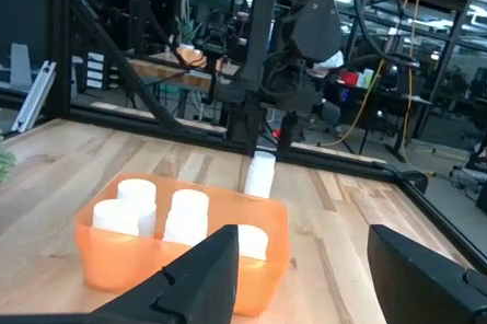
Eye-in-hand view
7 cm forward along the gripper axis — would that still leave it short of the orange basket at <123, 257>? yes
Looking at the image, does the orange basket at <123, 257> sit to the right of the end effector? no
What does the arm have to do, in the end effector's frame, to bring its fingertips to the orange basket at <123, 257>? 13.8 cm to the left, 10.4 cm down, 15.8 cm forward
